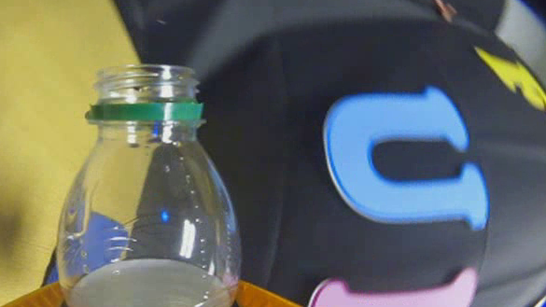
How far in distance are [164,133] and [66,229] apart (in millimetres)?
46

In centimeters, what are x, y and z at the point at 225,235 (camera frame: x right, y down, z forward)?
(-1.4, 2.9, 9.4)

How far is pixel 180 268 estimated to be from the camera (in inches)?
3.19

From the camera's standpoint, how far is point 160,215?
0.079 m

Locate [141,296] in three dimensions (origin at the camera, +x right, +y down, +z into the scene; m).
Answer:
(-0.036, 0.048, 0.076)

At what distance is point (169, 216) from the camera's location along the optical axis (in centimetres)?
8.0

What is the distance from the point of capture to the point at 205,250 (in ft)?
0.283

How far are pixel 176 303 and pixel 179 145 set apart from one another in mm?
55

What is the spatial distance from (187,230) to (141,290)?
0.025 m

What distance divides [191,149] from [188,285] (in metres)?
0.047

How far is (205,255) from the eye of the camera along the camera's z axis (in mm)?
86

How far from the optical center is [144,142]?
8.0 cm

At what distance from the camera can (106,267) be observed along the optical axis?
0.074 meters

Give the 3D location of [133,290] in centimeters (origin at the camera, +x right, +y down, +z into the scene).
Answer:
(-3.8, 4.6, 7.5)

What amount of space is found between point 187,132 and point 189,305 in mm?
61

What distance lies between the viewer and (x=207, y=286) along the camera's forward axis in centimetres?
8.7

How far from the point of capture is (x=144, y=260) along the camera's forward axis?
0.251 ft
